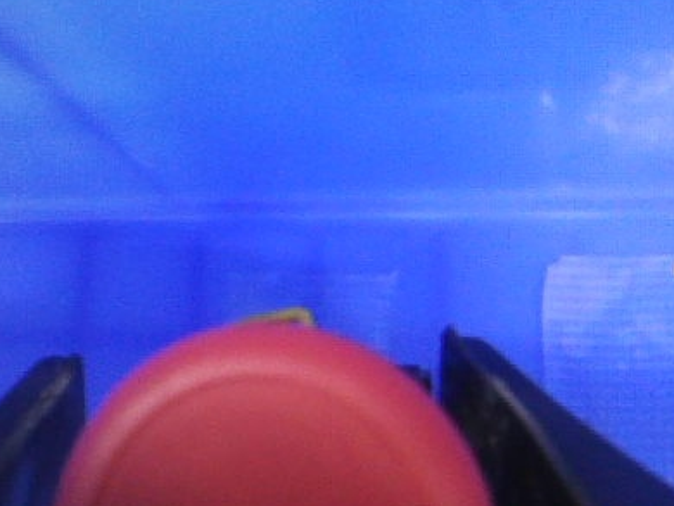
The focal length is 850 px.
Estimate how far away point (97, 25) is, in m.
0.092
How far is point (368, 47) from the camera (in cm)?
9.5
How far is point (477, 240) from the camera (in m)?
0.150
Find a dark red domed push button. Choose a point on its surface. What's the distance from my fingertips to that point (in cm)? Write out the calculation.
Where the fingertips would meet: at (265, 412), depth ≈ 11.7 cm
Dark red domed push button: at (270, 470), depth ≈ 7.3 cm
Ahead = object depth − fingertip depth = 7.3 − 11.7 = -4.4 cm
Right of the fingertips ≈ -0.1 cm
Down from the fingertips ≈ -0.7 cm
Total distance = √(ahead² + right² + down²) = √((-4.4)² + (-0.1)² + (-0.7)²) = 4.5 cm
